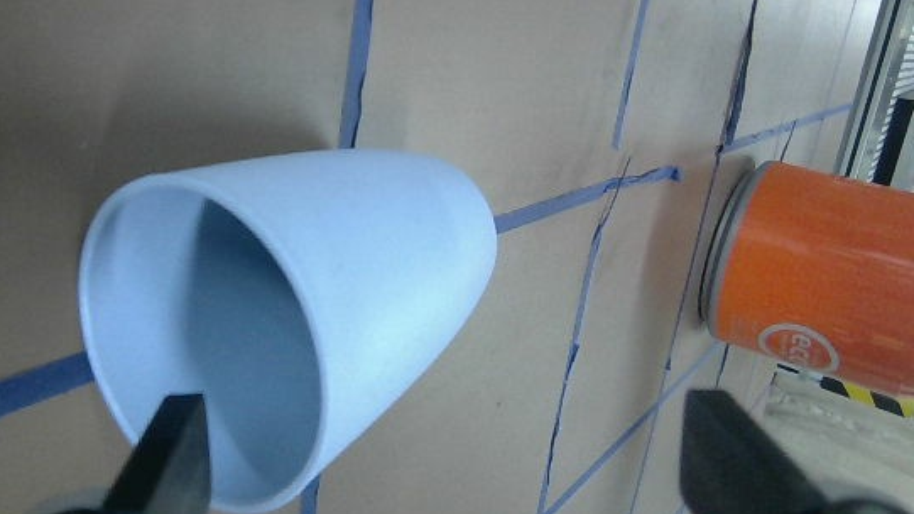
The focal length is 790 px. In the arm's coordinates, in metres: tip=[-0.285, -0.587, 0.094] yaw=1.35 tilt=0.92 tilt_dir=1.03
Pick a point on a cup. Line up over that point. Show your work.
Cup: at (342, 289)
Spot straight below the gripper: (369, 363)
Offset right in the picture ≈ -0.002 m
Offset up in the picture ≈ 0.017 m
Picture right, in the arm's axes = (cos(yaw), sin(yaw)) = (cos(1.35), sin(1.35)) = (0.219, 0.976)
Picture up, in the arm's axes = (-sin(yaw), cos(yaw)) = (-0.976, 0.219)
Move = offset right * picture right + offset up * picture up = -0.002 * (0.219, 0.976) + 0.017 * (-0.976, 0.219) = (-0.017, 0.002) m
New position = tip + move = (-0.285, -0.587) + (-0.017, 0.002) = (-0.302, -0.585) m
Distance to move = sqrt((-0.017)^2 + 0.002^2) = 0.017 m
Lined up before the move (within 0.02 m)? 0.017 < 0.02, so yes
